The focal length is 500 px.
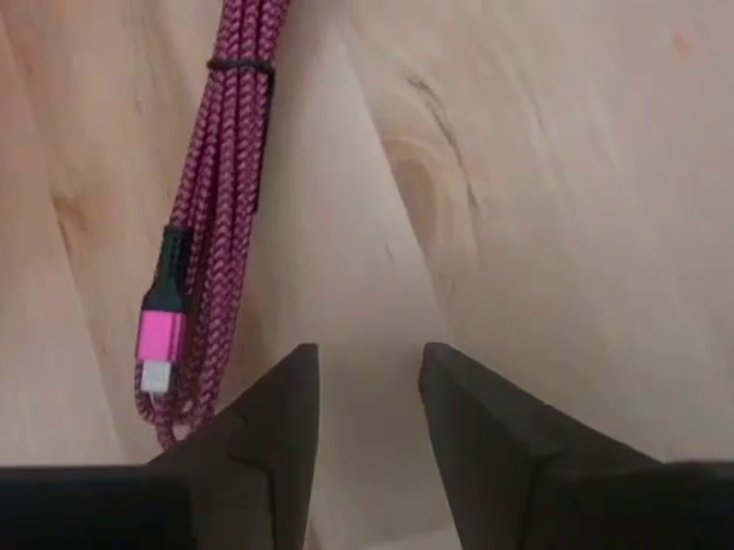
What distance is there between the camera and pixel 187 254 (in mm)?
102

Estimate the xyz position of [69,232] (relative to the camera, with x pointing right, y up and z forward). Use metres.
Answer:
(-0.083, 0.012, 0.132)

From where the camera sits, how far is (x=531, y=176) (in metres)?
0.107

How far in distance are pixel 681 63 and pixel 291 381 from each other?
9.8 centimetres

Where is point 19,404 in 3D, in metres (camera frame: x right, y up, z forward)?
(-0.099, -0.037, 0.133)

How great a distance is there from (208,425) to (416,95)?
0.276 feet

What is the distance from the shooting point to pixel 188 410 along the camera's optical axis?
4.10 inches

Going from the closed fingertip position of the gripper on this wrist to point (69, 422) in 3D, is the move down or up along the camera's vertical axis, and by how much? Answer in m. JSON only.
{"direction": "down", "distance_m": 0.021}

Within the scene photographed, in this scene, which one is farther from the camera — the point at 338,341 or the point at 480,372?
the point at 338,341

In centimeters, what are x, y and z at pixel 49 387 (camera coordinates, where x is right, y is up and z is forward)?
(-8.9, -3.1, 13.1)

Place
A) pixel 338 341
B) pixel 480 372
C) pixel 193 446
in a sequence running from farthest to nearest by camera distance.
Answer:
1. pixel 338 341
2. pixel 480 372
3. pixel 193 446

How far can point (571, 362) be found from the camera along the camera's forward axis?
0.104m

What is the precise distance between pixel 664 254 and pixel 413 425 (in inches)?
2.43

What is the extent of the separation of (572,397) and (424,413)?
0.030 m

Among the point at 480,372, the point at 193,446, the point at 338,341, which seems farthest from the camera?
the point at 338,341

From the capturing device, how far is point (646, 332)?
4.00 inches

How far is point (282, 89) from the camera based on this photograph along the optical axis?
0.120 m

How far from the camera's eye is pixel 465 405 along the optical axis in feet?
0.277

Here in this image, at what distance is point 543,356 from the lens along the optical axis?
105 mm

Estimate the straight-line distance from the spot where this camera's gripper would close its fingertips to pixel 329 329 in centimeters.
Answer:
1.4

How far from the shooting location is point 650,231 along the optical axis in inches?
4.02

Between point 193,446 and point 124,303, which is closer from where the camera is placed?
point 193,446

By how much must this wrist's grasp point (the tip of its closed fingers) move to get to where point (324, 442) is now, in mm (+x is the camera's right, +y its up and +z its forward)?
(-12, -20, 5)

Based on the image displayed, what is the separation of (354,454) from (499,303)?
47 mm

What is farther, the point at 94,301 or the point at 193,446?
the point at 94,301

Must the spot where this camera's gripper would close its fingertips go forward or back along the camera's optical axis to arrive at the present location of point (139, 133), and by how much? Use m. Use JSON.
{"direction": "forward", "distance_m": 0.019}

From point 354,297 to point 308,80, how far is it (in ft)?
0.176
